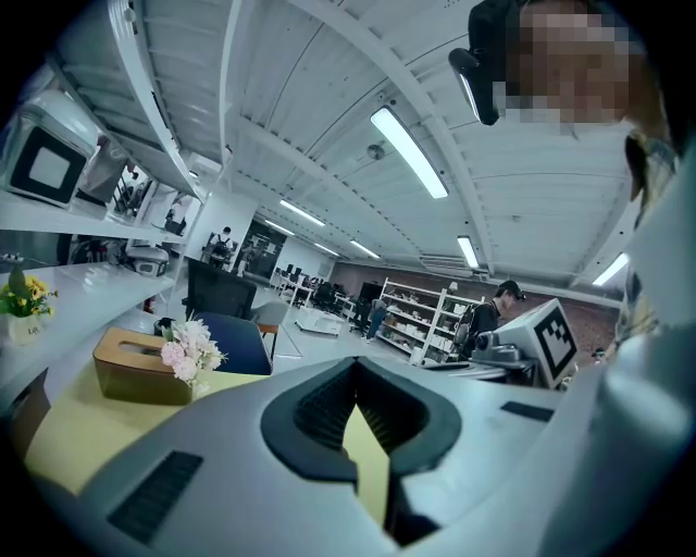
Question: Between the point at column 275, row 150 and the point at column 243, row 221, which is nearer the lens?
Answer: the point at column 275, row 150

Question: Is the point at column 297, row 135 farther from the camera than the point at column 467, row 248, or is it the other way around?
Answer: the point at column 467, row 248

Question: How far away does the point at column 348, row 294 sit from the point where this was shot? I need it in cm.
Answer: around 499 cm

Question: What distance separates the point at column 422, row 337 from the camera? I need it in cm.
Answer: around 389 cm

